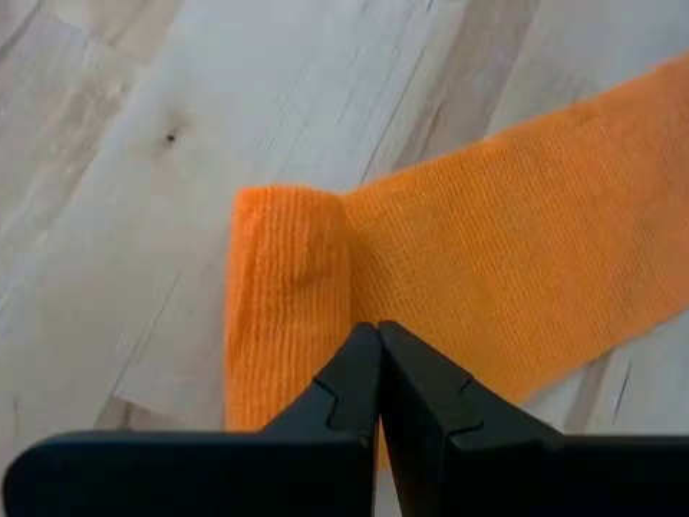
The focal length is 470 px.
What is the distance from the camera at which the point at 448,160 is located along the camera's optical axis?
18.7cm

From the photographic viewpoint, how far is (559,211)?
0.19 metres

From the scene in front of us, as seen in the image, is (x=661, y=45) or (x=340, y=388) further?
(x=661, y=45)

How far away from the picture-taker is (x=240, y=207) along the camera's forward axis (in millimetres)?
150

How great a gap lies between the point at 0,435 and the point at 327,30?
7.36 inches

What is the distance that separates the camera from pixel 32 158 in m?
0.16

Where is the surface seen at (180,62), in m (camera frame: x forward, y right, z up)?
(0.174, -0.062, 0.074)

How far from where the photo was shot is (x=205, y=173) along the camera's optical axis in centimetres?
17.1

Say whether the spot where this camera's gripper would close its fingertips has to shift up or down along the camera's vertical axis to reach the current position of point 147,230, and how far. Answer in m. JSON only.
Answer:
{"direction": "up", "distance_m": 0.030}

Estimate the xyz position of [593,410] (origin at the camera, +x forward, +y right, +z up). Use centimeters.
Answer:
(18.6, 10.0, -6.1)

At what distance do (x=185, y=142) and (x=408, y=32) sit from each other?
10.1 cm

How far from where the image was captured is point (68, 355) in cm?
15.5

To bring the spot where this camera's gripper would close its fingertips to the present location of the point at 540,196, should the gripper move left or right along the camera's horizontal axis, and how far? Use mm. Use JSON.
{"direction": "right", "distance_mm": 73}

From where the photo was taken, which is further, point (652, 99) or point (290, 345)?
point (652, 99)

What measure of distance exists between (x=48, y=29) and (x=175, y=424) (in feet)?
0.49

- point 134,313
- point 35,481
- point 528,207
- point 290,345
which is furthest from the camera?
point 528,207

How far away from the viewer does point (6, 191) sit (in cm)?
15.8

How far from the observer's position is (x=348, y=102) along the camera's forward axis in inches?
7.23

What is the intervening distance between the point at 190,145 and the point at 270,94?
0.04 m

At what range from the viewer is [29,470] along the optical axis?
3.3 cm

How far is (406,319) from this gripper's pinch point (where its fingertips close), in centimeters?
6.7

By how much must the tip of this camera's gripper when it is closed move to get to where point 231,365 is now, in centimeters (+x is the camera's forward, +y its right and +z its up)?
(3.1, -4.3, -1.2)

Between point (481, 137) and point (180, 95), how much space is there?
120 mm

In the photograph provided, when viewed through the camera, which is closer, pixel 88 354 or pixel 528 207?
pixel 88 354

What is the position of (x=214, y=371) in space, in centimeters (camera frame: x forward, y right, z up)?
(16.3, -4.6, -4.0)

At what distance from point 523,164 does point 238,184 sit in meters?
0.12

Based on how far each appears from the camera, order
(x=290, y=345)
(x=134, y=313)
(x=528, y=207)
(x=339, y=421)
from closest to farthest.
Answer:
(x=339, y=421) < (x=290, y=345) < (x=134, y=313) < (x=528, y=207)
